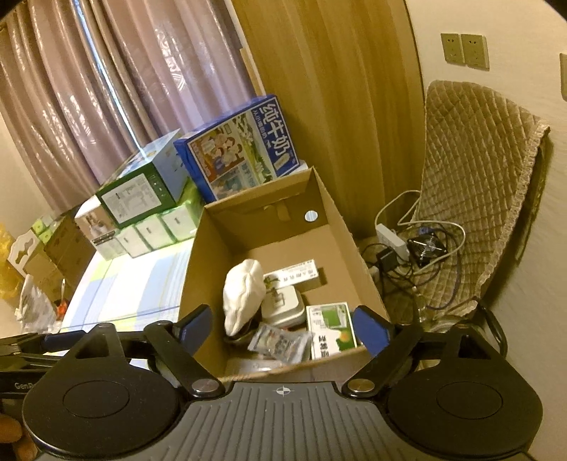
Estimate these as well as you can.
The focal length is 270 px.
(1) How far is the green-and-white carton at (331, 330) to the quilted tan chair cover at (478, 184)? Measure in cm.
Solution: 52.4
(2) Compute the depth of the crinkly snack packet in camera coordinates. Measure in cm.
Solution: 31.4
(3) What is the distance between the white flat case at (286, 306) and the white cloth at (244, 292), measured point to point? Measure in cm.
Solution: 6.6
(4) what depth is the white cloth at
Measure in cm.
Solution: 33.0
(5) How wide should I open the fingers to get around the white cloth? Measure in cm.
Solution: 5.7
